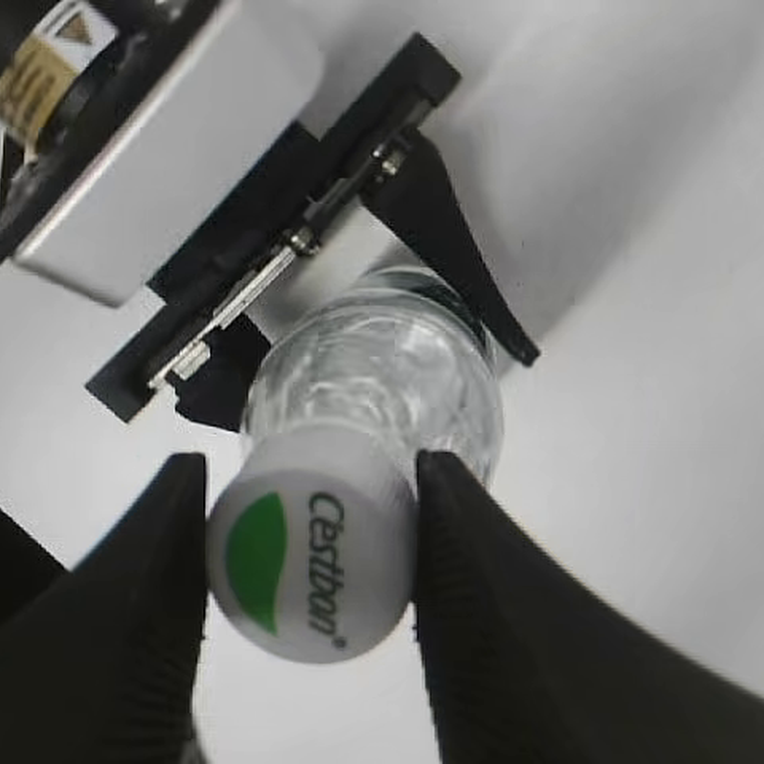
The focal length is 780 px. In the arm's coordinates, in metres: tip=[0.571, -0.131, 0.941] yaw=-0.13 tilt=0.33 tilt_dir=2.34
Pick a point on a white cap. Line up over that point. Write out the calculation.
White cap: at (311, 572)
Spot straight below the gripper: (314, 516)
Offset right in the image ≈ 0.004 m
Offset up in the image ≈ 0.001 m
Image right, in the arm's axes = (cos(yaw), sin(yaw)) = (cos(-0.13), sin(-0.13)) = (0.992, -0.130)
Image up, in the arm's axes = (-sin(yaw), cos(yaw)) = (0.130, 0.992)
Move = offset right × image right + offset up × image up = 0.004 × (0.992, -0.130) + 0.001 × (0.130, 0.992) = (0.004, 0.000) m
Target = tip + move = (0.571, -0.131) + (0.004, 0.000) = (0.575, -0.131) m
Distance to move = √(0.004² + 0.000²) = 0.004 m
Lined up before the move (within 0.02 m)? 0.004 < 0.02, so yes
